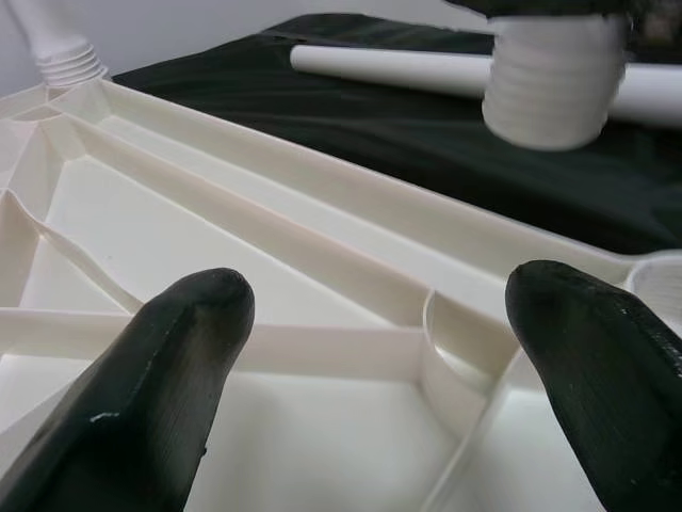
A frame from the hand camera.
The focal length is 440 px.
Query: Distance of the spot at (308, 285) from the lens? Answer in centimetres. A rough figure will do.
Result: about 20 centimeters
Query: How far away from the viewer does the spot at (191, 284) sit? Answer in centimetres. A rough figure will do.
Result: about 8 centimeters
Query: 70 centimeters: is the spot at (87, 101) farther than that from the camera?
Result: no
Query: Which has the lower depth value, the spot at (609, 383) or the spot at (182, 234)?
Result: the spot at (609, 383)
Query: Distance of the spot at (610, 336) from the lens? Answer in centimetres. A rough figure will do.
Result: about 7 centimeters
